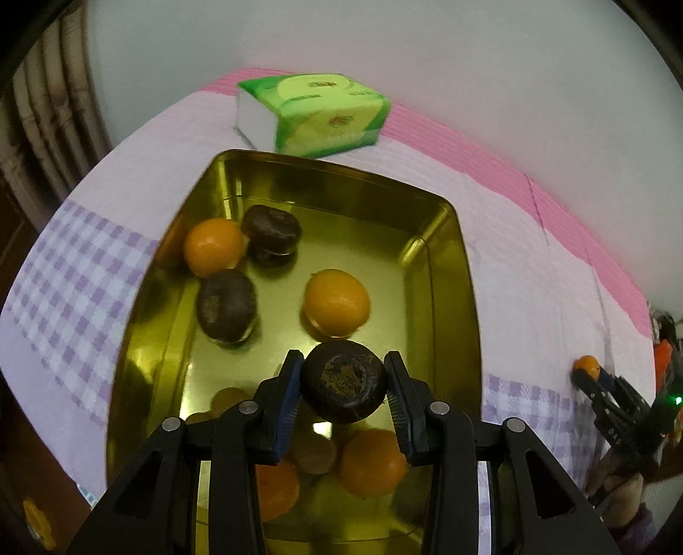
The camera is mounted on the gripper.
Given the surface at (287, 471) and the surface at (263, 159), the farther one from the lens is the surface at (263, 159).
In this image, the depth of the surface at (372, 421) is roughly 14 cm.
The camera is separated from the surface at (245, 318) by 13 cm.
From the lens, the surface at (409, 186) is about 17 cm away.
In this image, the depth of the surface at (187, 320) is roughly 14 cm.
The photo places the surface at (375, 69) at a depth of 31 cm.
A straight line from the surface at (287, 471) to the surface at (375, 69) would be 50 cm long.
